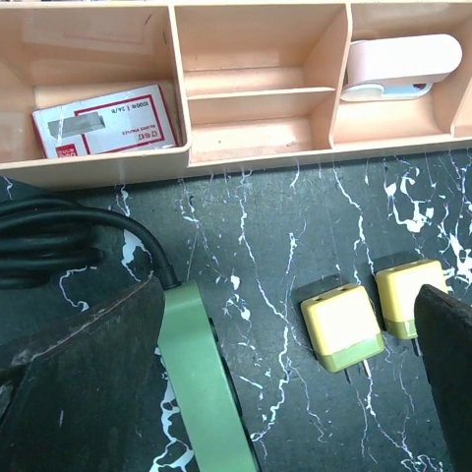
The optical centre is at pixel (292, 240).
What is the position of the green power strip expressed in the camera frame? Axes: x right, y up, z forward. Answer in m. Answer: -0.047, -0.077, 0.222
